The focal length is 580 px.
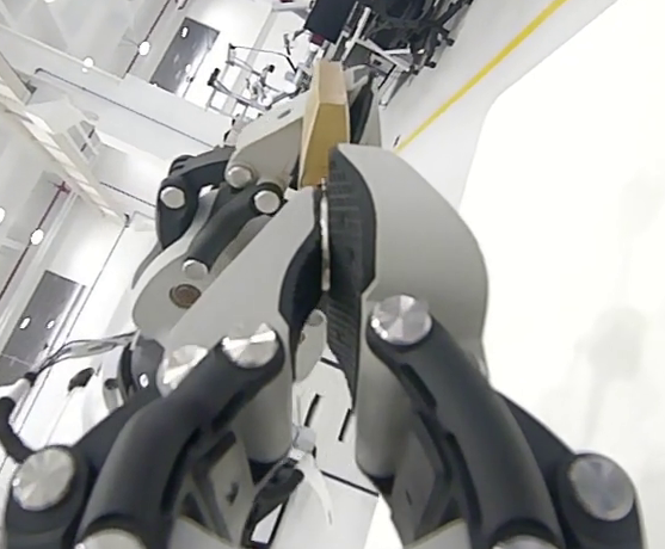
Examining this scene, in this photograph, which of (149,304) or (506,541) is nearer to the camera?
(506,541)

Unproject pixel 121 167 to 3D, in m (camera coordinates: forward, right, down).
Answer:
(5.766, -2.143, -1.128)

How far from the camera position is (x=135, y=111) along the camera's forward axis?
444.4 centimetres

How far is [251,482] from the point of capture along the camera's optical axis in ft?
0.302

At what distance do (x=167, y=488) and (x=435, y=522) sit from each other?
0.036 m

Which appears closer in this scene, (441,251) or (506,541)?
(506,541)

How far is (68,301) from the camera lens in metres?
5.691

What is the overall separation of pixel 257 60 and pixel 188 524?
19.099 feet

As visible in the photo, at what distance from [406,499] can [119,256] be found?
6142mm

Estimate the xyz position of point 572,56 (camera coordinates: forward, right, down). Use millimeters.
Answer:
(462, 203, -182)

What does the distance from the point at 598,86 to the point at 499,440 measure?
1.331ft

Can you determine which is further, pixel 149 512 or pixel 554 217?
pixel 554 217

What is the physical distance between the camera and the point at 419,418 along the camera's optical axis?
0.084 meters

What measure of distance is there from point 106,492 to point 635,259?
1.025ft

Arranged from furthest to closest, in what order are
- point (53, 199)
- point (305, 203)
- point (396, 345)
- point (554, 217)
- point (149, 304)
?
point (53, 199)
point (554, 217)
point (149, 304)
point (305, 203)
point (396, 345)

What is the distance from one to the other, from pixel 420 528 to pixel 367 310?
0.106 ft

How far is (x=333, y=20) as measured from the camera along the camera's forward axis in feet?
14.058

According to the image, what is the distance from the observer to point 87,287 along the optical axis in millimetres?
5730

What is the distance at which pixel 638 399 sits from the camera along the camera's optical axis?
285 mm

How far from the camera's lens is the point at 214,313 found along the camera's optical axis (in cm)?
9.8

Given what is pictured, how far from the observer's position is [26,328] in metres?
5.591

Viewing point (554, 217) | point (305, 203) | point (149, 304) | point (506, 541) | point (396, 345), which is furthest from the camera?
point (554, 217)

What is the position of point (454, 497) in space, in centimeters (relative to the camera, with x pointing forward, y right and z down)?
(7.6, 1.5, 2.7)
